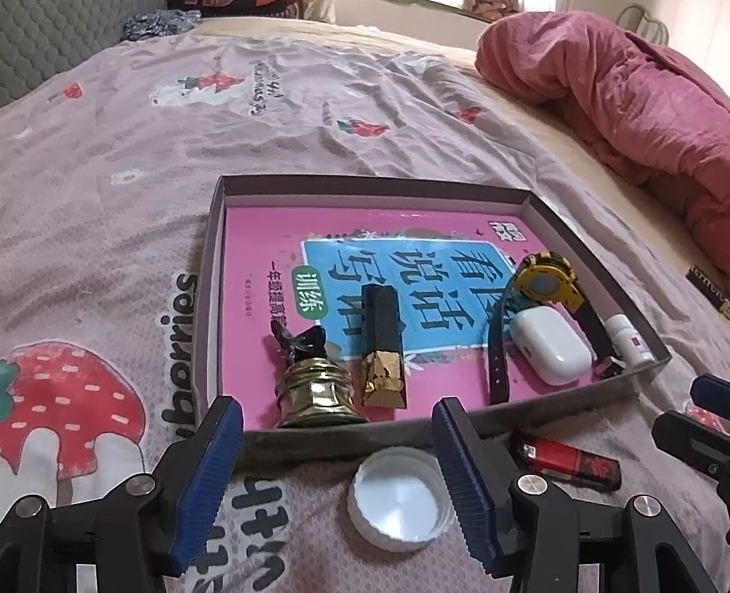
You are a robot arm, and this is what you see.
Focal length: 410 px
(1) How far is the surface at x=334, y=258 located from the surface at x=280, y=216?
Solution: 6.5 centimeters
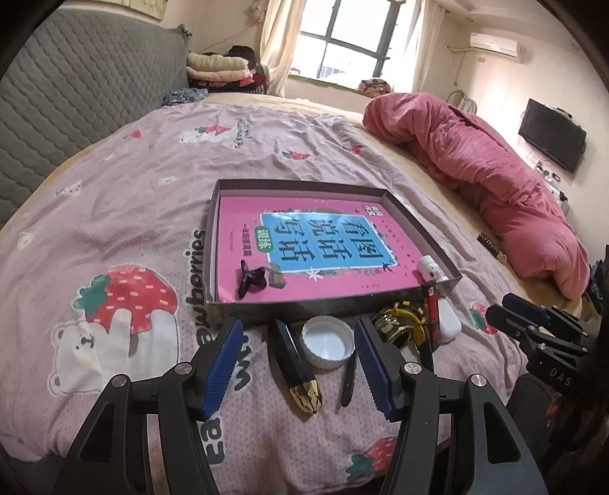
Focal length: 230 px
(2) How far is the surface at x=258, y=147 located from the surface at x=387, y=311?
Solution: 47.4 centimeters
